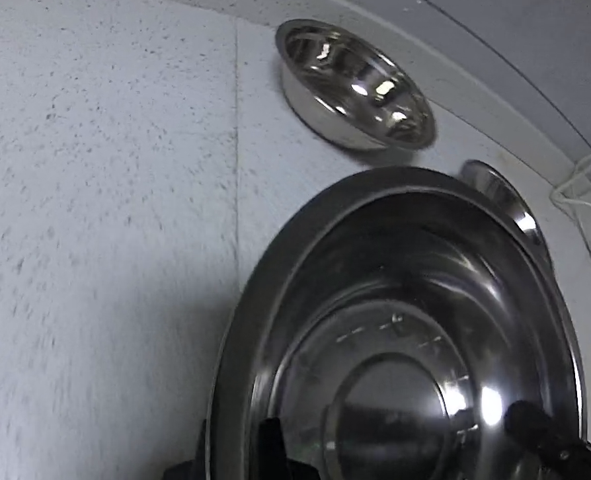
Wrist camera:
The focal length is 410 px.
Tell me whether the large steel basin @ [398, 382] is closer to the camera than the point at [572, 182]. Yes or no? yes
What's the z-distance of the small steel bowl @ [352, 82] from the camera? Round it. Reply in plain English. Estimated at 29 cm.
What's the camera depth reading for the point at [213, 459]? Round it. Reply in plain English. It's 8 cm away.
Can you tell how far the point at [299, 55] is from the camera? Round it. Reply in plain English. 27 cm or so.
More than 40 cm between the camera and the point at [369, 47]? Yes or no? no
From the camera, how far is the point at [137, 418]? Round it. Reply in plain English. Its depth is about 14 cm.
